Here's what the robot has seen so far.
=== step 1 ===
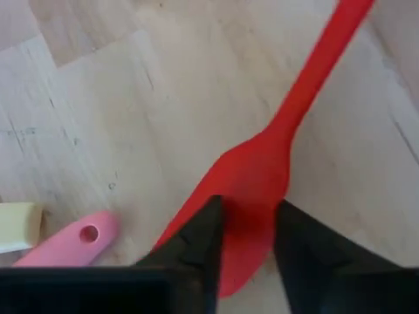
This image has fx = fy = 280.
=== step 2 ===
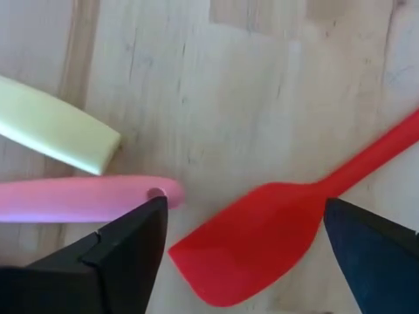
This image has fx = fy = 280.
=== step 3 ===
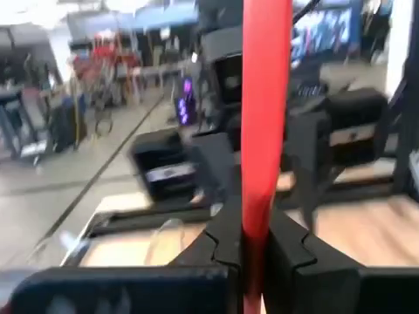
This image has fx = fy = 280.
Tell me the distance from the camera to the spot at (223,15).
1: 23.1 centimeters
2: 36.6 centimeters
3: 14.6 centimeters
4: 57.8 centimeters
1
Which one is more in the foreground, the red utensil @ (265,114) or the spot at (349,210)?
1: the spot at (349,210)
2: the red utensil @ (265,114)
2
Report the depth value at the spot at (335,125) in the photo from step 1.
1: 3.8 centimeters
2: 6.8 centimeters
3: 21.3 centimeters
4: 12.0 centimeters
4
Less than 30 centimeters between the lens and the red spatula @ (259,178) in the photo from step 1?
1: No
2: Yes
2
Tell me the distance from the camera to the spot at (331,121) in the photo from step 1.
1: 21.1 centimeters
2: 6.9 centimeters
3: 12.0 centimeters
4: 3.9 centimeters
3
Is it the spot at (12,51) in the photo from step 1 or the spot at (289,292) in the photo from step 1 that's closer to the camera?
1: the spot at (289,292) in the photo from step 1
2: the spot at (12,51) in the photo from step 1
1
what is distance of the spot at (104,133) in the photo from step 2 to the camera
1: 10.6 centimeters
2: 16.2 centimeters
1
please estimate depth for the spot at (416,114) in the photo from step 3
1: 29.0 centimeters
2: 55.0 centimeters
2
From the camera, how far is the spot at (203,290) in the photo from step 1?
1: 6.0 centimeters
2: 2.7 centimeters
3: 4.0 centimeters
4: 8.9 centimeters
1
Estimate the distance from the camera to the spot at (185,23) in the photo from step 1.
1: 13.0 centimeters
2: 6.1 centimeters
1
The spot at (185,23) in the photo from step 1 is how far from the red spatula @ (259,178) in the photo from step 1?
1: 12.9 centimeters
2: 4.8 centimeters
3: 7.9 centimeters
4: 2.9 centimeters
3
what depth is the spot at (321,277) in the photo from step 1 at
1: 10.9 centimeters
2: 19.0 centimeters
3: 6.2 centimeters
3
